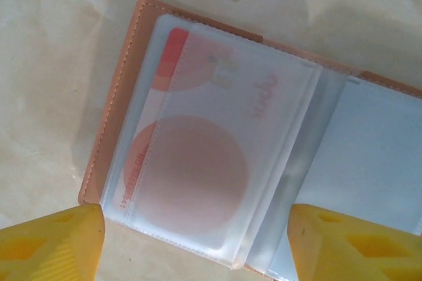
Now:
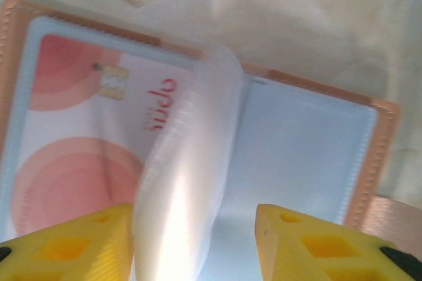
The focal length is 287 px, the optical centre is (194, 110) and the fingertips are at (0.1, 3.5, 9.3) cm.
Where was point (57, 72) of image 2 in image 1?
[178, 60]
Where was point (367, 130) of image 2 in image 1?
out of view
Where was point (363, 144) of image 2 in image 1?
out of view
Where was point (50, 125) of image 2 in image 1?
[167, 103]
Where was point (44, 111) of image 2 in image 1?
[164, 91]
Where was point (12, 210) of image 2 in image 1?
[124, 171]
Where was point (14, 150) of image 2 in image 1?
[134, 122]
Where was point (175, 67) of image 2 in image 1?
[278, 65]
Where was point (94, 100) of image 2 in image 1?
[206, 86]
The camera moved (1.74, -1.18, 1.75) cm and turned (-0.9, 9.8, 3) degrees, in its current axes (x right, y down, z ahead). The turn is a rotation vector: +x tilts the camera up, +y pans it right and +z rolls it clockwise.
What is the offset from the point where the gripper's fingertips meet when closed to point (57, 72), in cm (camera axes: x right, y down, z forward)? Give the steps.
Match in image 1: (178, 60)
Lens distortion: small
Without the rotation = (178, 60) rotated by (0.9, -9.8, -3) degrees = (125, 56)
Disparity in x = 125 - 57 = 68 px
Pixels from centre = 125 - 194 = -69 px
Depth = (focal length * move right - pixels from centre * move ahead) / disparity = (287 * 1.74 - (-69) * 1.75) / 68 = (499.38 - (-120.75)) / 68 = 620.13 / 68 = 9.1 cm
Right of the camera = (x - centre x) * depth / focal length = (57 - 194) * 9.1 / 287 = -4.3 cm
Down from the camera = (y - centre y) * depth / focal length = (72 - 110) * 9.1 / 287 = -1.2 cm
Offset = (right, down, depth) - fingertips = (-4.3, -1.2, 9.1) - (0.1, 3.5, 9.3) = (-4.4, -4.7, -0.2) cm
Between the fingers? no
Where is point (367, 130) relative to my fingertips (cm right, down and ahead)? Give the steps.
Match in image 1: out of view, so can't triangulate
Depth by eye ≈ 11.4 cm
Right of the camera = (x - centre x) * depth / focal length = (367 - 194) * 11.4 / 287 = 6.9 cm
Down from the camera = (y - centre y) * depth / focal length = (130 - 110) * 11.4 / 287 = 0.8 cm
Offset = (right, down, depth) - fingertips = (6.9, 0.8, 11.4) - (0.1, 3.5, 9.3) = (6.8, -2.7, 2.1) cm
Between the fingers? no
